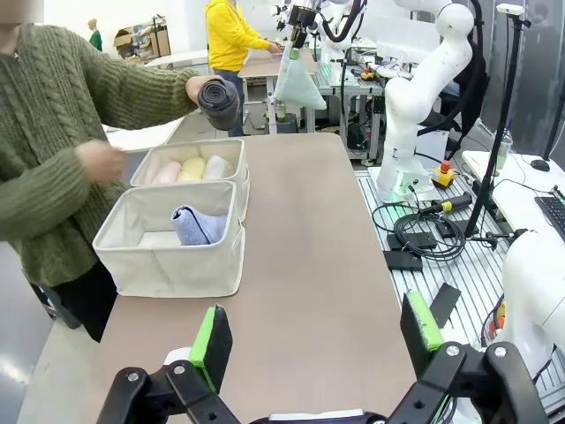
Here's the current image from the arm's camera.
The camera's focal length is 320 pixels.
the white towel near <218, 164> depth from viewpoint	35.8 in
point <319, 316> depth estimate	23.0 in
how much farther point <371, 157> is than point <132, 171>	57.4 in
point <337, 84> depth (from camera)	95.3 in
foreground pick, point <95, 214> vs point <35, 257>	point <35, 257>
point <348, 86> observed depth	92.0 in
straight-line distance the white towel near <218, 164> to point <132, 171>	24.7 in
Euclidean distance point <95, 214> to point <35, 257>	7.4 in
